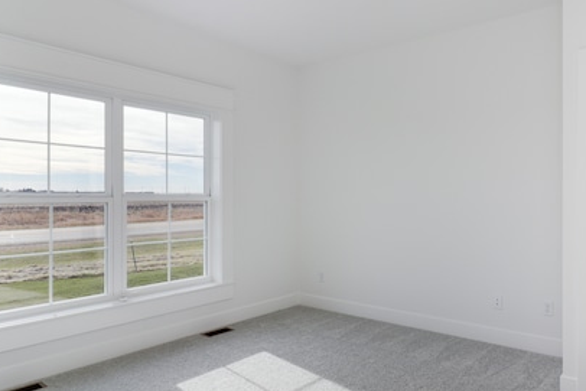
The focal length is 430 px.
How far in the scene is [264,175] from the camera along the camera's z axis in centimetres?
483

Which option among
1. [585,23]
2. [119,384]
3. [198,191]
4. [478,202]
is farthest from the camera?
[198,191]

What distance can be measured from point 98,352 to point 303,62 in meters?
3.51

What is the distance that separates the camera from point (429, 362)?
125 inches

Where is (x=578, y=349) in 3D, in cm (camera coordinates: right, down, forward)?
(178, 97, 246)

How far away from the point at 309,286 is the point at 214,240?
1.34 meters

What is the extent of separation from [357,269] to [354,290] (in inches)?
9.6

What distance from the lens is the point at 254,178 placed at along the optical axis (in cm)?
471

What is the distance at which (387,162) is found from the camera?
14.3 ft

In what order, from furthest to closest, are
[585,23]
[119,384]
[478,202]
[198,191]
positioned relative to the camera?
[198,191], [478,202], [119,384], [585,23]

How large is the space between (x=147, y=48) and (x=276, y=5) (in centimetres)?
117

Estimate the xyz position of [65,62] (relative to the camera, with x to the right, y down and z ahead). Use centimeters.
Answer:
(-161, -95, 339)

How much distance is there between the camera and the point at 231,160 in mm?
4467

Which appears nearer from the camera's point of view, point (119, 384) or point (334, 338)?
point (119, 384)

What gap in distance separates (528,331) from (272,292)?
8.73 feet

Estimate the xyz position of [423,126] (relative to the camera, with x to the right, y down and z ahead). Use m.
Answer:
(1.27, -0.66, 4.05)

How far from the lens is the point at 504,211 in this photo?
3.50 metres

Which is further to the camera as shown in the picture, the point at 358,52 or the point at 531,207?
the point at 358,52

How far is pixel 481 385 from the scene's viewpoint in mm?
2734

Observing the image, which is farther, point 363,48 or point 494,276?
point 363,48

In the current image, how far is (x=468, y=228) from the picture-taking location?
373 centimetres

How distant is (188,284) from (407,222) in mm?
2200

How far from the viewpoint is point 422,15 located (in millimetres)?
3563
